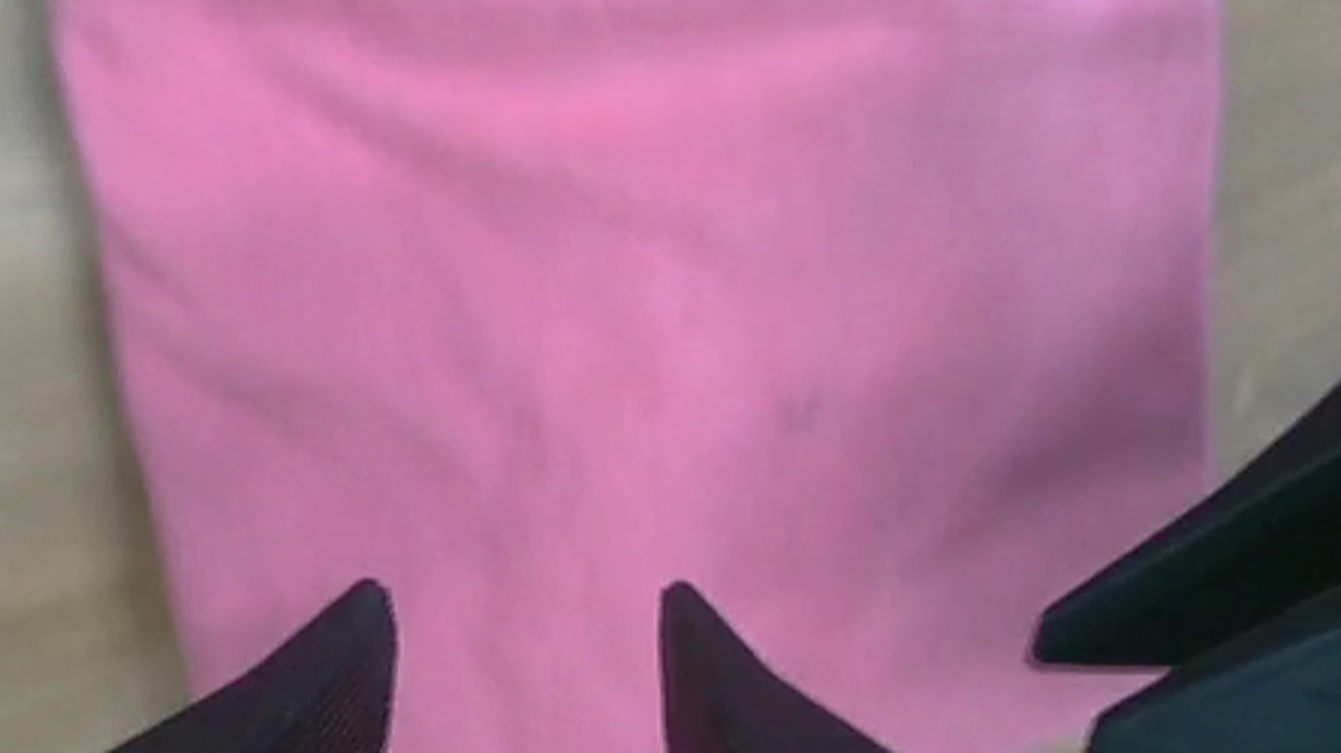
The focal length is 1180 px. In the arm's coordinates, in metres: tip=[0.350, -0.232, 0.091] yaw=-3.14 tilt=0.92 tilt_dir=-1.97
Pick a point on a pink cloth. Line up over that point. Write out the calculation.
Pink cloth: pixel (652, 146)
Going straight down, the gripper lands at: (344, 523)
Gap right in the image ≈ 0.065 m
Gap up in the image ≈ 0.074 m
Image right, in the arm's axes = (cos(yaw), sin(yaw)) = (cos(-3.14), sin(-3.14)) = (-1.000, -0.002)
Image up, in the arm's axes = (-sin(yaw), cos(yaw)) = (0.002, -1.000)
Move = gap right × image right + gap up × image up = 0.065 × (-1.000, -0.002) + 0.074 × (0.002, -1.000) = (-0.065, -0.074) m
Goal = tip + move = (0.350, -0.232) + (-0.065, -0.074) = (0.285, -0.306) m
Distance to move = √((-0.065)² + (-0.074)²) = 0.098 m
Lined up before the move (within 0.02 m)? 0.098 ≥ 0.02, so no
